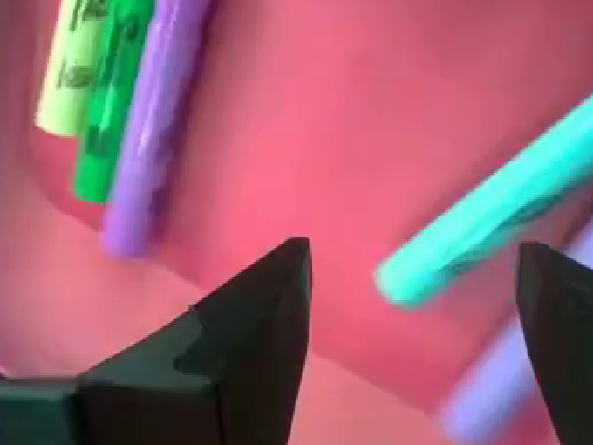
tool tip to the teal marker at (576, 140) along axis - 4.7 cm.
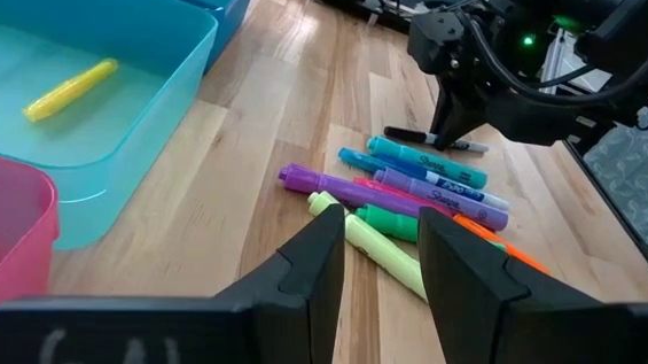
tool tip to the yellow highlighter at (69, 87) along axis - 14.9 cm.
